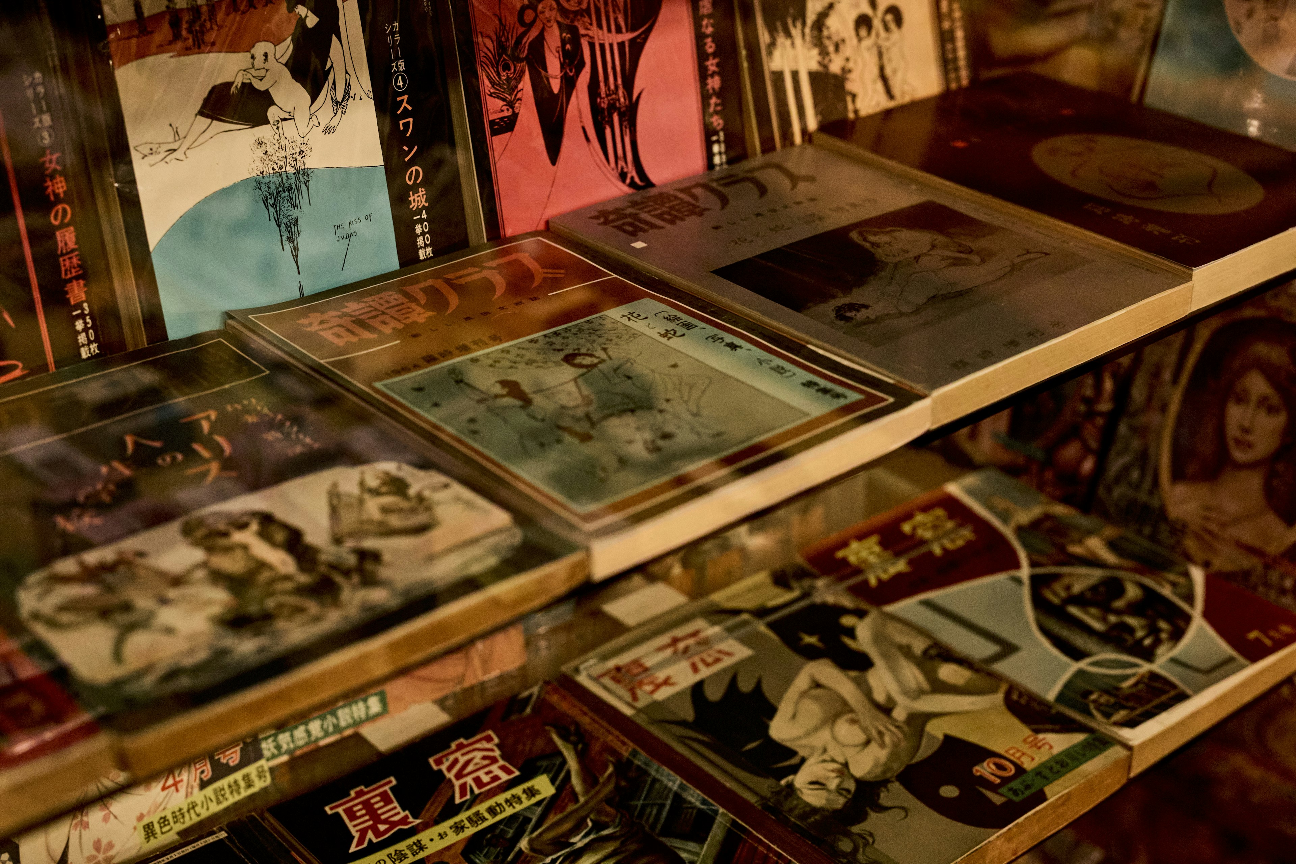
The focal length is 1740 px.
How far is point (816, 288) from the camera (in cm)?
64.9
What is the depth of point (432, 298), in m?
0.638
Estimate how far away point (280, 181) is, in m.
0.624
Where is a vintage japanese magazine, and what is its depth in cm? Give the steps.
Location: (599, 389)
Opposite edges: (236, 311), (905, 440)
Apparent span = sqrt((905 - 236)^2 + (440 - 311)^2) = 681 px
Actual span ≈ 23.0 cm
Depth = focal length * actual span / apparent span = 1740 * 23.0 / 681 = 58.8 cm
